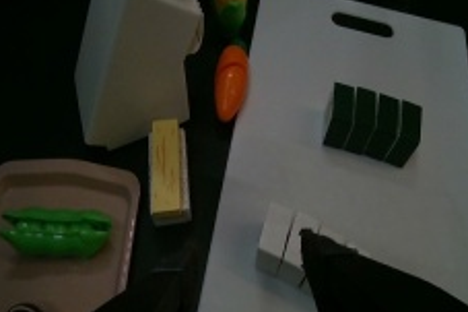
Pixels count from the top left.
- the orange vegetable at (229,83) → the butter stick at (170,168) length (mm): 98
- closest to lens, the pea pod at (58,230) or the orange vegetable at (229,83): pea pod
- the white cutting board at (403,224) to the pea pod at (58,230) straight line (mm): 339
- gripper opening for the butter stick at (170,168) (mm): 35
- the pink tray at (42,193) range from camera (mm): 333
